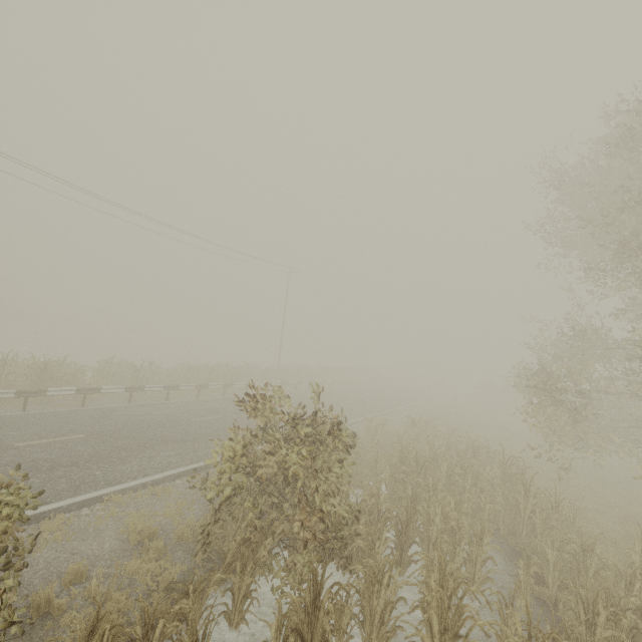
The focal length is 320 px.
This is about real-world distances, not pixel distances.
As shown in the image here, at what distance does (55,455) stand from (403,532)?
31.1 ft

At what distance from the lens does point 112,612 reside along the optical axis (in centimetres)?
459

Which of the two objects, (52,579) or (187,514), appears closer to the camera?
(52,579)

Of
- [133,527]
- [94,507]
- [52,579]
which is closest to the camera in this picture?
[52,579]

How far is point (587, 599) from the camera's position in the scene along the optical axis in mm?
5090

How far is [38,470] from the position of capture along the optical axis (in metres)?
8.07

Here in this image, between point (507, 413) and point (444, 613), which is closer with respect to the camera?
point (444, 613)

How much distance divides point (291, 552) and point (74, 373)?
1445cm

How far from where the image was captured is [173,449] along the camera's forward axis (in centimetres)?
1077

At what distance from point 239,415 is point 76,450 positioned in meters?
7.41

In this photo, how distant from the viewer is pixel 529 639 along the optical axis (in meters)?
4.28

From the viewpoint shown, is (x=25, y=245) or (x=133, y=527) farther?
(x=25, y=245)

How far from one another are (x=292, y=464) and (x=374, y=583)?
2.37 meters

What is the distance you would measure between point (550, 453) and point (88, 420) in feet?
75.6

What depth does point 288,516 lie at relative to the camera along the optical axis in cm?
630

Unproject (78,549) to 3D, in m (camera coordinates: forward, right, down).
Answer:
(6.07, -4.58, 4.32)

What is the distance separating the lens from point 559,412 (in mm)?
11820

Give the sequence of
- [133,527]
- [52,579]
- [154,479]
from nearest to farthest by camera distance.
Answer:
1. [52,579]
2. [133,527]
3. [154,479]

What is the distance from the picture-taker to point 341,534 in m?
6.20

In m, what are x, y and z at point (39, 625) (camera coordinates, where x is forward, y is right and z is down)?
(4.56, -4.00, 4.32)

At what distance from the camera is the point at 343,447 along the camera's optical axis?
6602 mm
